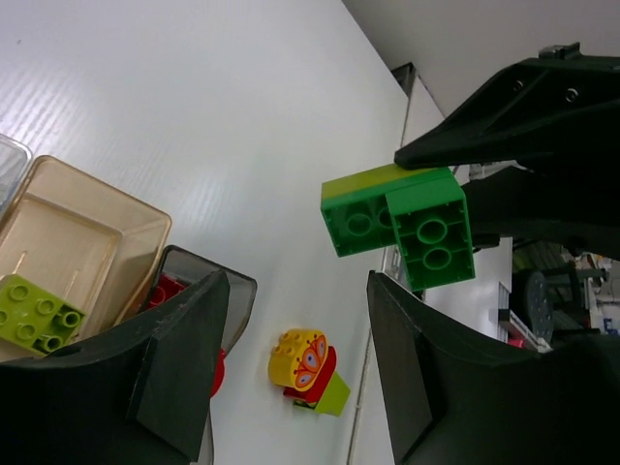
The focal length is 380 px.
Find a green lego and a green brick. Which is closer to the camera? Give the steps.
Green lego: pixel (37, 322), depth ≈ 22.0 cm
Green brick: pixel (429, 210), depth ≈ 16.8 cm
Depths: 16.8 < 22.0
Answer: green brick
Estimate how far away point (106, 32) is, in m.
0.292
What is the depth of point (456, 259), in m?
0.178
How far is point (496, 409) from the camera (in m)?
0.053
